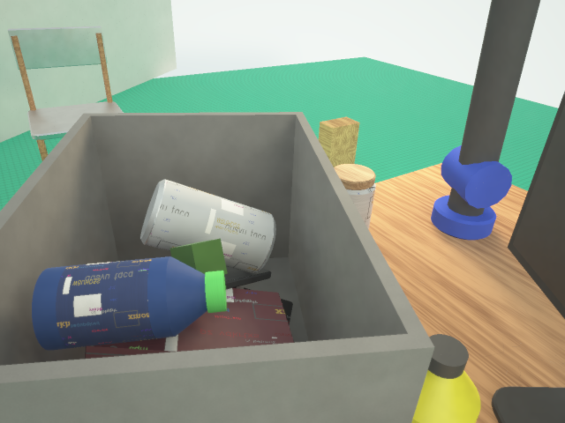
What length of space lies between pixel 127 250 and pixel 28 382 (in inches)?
16.50

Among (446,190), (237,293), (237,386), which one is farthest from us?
(446,190)

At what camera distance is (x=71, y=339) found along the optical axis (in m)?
0.287

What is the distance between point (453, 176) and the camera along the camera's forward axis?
26.94 inches

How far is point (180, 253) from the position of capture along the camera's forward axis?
35.8cm

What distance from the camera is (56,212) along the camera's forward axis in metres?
0.386

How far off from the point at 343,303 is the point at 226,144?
277mm

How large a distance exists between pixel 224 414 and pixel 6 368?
103 mm

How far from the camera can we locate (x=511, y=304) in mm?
569

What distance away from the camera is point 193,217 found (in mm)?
398

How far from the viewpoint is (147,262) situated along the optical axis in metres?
0.305

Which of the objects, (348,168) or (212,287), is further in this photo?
(348,168)

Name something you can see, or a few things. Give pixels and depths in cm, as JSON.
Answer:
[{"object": "bottle", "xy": [122, 301], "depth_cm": 28.5}, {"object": "can", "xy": [208, 221], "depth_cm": 40.3}, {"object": "block", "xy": [201, 256], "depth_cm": 35.2}]

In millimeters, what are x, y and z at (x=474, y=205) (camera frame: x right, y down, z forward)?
(300, -9, 671)

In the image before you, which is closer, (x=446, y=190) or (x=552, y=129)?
(x=552, y=129)

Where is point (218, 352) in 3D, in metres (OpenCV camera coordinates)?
(-0.031, 0.067, 0.205)

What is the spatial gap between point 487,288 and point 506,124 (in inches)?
9.41

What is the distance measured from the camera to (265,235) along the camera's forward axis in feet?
1.393
